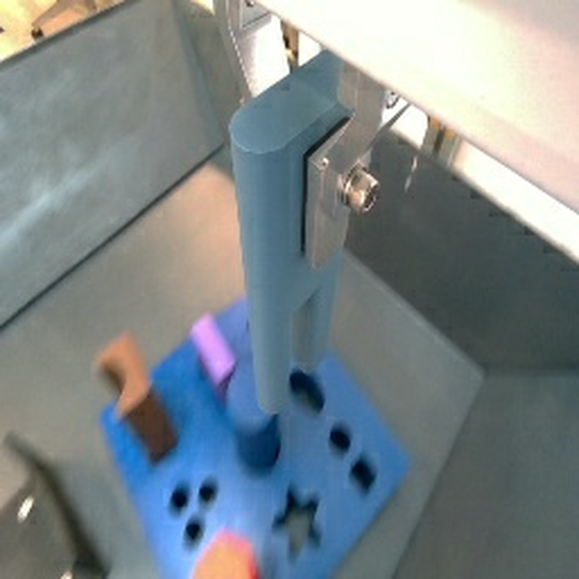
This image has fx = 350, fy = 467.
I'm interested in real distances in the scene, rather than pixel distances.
From the spot at (218, 231) to the spot at (200, 338) it is 21.7cm.
From the lens, the spot at (200, 338) is about 34.6cm away.
Along the camera's viewing axis, the spot at (130, 68) is 53.4cm out.
In this image, the depth of the spot at (96, 225) is roughly 51.4cm.
The z-distance from the camera to the spot at (455, 238) is 41.0cm.
The spot at (159, 489) and the spot at (455, 238) are 37.8cm apart.
Ranking the spot at (159, 489) and the spot at (218, 231) by depth, the farther comes out as the spot at (218, 231).
The distance between the lens and the spot at (80, 143) is 50.0cm.
